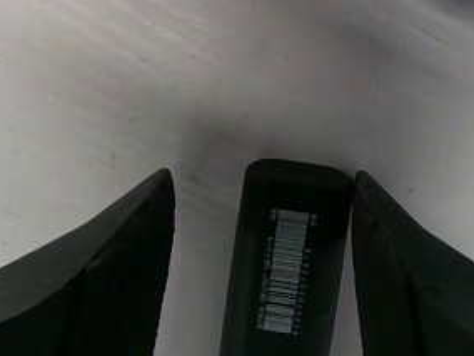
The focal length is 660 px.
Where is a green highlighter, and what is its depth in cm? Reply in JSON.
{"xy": [294, 204], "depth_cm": 14.1}
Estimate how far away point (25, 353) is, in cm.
6.7
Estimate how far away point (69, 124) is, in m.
0.147
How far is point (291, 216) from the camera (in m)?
0.142
